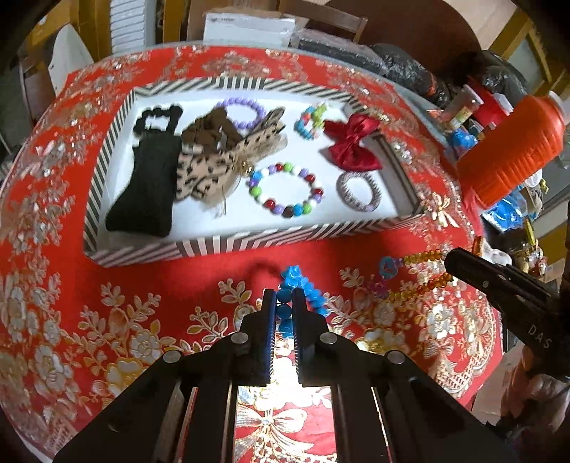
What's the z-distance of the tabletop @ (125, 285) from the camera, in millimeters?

Roughly 142 mm.

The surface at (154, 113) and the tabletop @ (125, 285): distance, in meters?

Roughly 0.210 m.

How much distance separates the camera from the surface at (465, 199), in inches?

Somewhere near 12.6 in.

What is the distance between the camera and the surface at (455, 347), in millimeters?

About 200 mm.

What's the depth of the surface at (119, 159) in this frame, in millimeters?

Roughly 173 mm.

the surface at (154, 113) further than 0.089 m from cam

Yes

